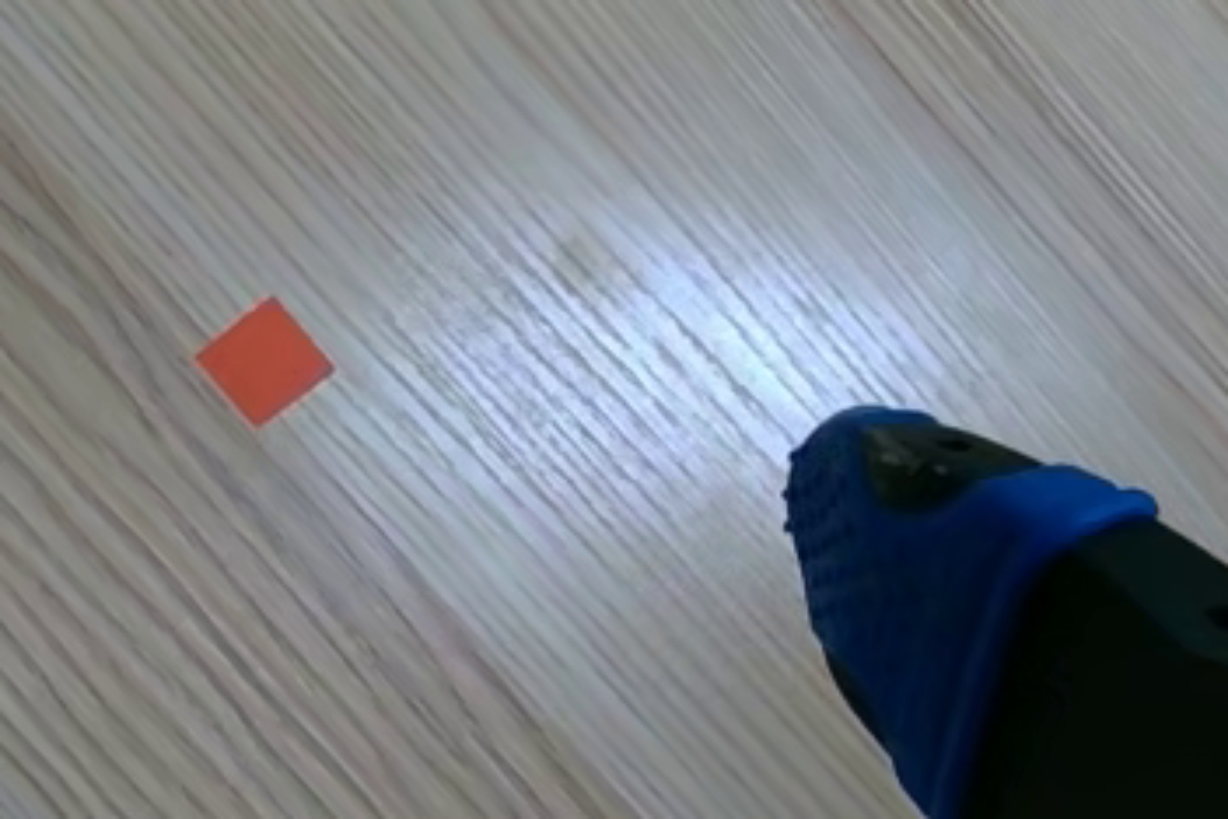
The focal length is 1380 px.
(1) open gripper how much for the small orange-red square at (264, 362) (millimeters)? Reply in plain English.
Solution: To grasp the small orange-red square at (264, 362), the gripper must open about 19 millimeters.
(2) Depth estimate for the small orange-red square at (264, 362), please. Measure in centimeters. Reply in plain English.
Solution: The small orange-red square at (264, 362) appears at a camera distance of 26.9 centimeters.
